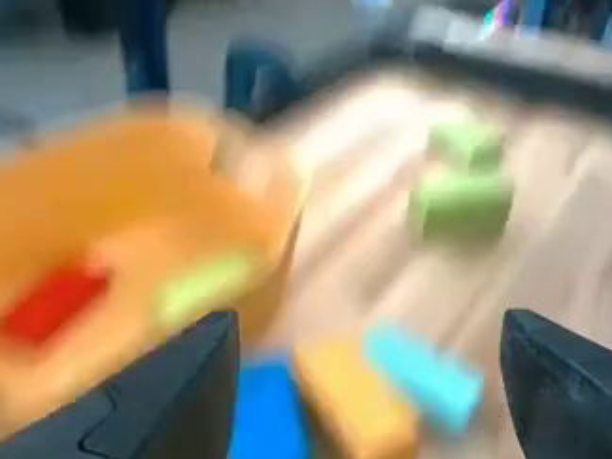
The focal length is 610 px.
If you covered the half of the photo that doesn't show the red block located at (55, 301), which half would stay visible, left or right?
left
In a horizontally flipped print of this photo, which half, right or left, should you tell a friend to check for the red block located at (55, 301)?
right
